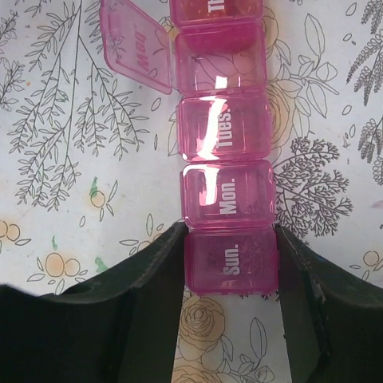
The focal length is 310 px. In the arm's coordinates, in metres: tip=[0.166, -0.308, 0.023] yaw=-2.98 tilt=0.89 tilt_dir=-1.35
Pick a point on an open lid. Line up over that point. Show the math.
Open lid: at (138, 44)
Going straight down, the gripper lands at: (231, 232)
Gap right in the image ≈ -0.035 m
Gap up in the image ≈ 0.078 m
Image right, in the arm's axes = (cos(yaw), sin(yaw)) = (cos(-2.98), sin(-2.98)) = (-0.987, -0.161)
Image up, in the arm's axes = (-sin(yaw), cos(yaw)) = (0.161, -0.987)
Move = gap right × image right + gap up × image up = -0.035 × (-0.987, -0.161) + 0.078 × (0.161, -0.987) = (0.047, -0.071) m
Goal = tip + move = (0.166, -0.308) + (0.047, -0.071) = (0.213, -0.379) m
Distance to move = √(0.047² + (-0.071)²) = 0.085 m
Lined up before moving (within 0.02 m)? 0.085 ≥ 0.02, so no
